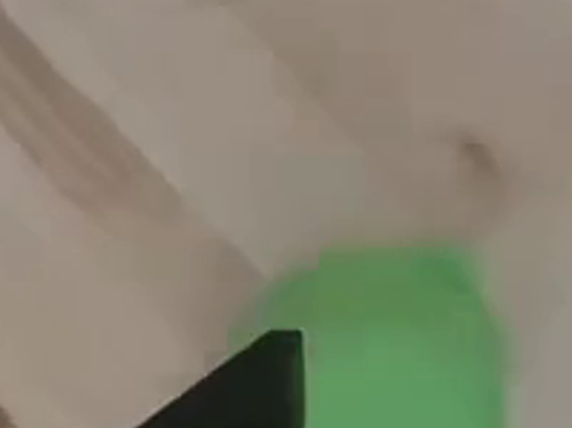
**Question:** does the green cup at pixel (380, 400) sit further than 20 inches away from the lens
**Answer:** nope

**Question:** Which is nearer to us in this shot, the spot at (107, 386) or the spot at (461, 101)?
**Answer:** the spot at (461, 101)

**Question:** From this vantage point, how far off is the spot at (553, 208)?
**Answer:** 10.2 inches

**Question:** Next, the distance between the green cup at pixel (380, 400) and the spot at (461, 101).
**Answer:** 3.3 inches

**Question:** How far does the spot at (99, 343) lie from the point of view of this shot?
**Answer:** 11.3 inches

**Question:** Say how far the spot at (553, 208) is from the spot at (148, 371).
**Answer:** 5.2 inches

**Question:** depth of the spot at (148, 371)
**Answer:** 11.4 inches

